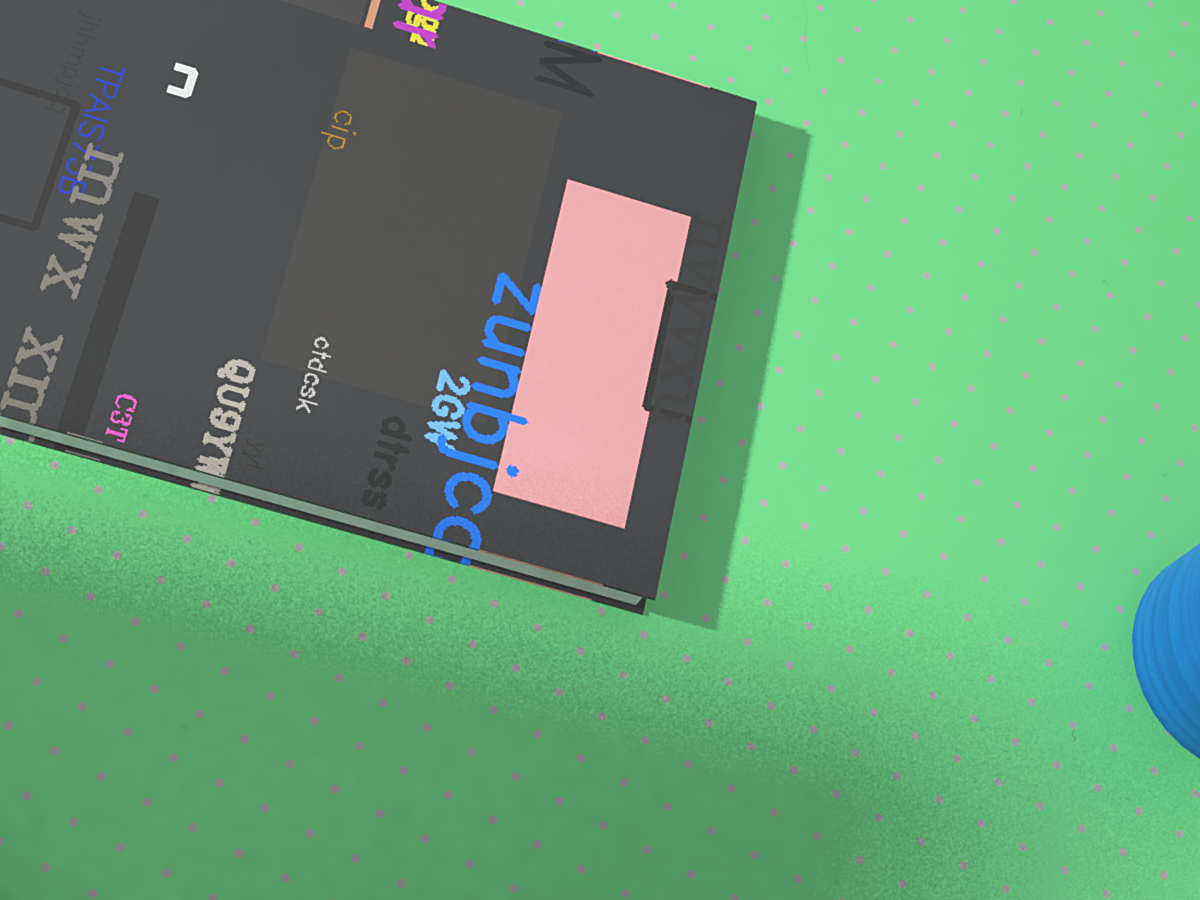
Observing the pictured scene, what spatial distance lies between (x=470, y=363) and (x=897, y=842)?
0.14 meters

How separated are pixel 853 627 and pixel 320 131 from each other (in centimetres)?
16.2

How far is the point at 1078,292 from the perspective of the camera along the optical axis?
0.59 metres

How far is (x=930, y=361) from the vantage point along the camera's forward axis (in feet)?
1.88

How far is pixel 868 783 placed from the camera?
531mm

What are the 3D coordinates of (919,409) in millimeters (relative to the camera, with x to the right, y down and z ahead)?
(74, -9, 569)

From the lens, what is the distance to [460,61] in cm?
56.0

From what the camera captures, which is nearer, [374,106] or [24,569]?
[24,569]

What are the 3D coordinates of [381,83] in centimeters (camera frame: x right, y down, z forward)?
(-4.9, -8.3, 55.3)

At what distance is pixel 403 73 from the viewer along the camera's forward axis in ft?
1.82

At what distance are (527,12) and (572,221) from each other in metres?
0.06

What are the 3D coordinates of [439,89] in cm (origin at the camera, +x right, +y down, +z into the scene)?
(-3.6, -8.2, 55.6)

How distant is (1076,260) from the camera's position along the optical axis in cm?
59.5

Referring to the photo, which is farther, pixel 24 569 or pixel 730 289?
pixel 730 289

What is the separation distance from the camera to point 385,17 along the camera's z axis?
56.0 centimetres

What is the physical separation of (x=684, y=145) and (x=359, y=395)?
0.10 metres

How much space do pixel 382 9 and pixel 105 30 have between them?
0.06m

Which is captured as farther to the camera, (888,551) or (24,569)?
(888,551)

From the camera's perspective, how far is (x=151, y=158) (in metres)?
0.53

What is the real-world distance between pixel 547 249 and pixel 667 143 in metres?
0.04

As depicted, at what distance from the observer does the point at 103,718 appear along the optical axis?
1.628 feet
